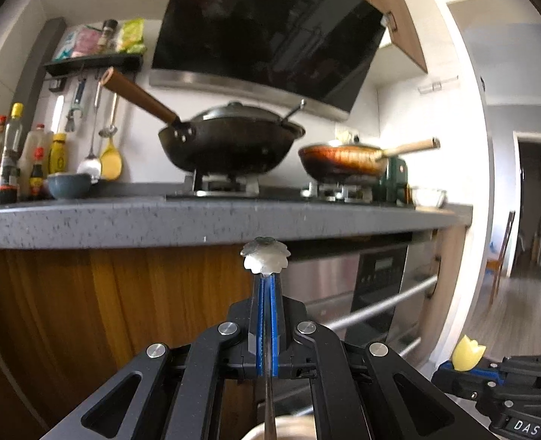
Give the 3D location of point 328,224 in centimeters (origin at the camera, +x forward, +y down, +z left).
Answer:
(31.9, 0.6, -8.1)

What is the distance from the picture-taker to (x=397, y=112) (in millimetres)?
1094

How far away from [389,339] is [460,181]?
0.812m

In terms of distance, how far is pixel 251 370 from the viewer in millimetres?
64

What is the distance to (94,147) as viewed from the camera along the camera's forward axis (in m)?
0.588

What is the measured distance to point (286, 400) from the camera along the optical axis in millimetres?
368

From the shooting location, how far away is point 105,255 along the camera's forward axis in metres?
0.213

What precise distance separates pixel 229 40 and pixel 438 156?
41.92 inches

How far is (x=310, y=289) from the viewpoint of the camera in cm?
35.8

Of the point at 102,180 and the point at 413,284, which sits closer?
the point at 413,284

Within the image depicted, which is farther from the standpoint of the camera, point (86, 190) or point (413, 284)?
point (413, 284)

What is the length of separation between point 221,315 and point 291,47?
2.935 ft

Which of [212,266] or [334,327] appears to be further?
[334,327]

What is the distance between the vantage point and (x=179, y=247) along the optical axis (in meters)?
0.255

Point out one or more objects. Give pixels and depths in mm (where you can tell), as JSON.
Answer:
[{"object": "frying pan", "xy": [343, 160], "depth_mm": 633}, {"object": "dark hood", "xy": [268, 34], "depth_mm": 636}, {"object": "doorway", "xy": [535, 211]}, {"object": "black wok", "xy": [230, 143], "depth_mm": 442}, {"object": "grey counter", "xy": [193, 218], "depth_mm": 233}, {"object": "chair", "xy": [495, 265]}]

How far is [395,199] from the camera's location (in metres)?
1.020

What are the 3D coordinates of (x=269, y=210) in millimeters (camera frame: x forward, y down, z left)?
(273, -11, 1)

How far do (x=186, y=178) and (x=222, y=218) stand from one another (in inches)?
17.08
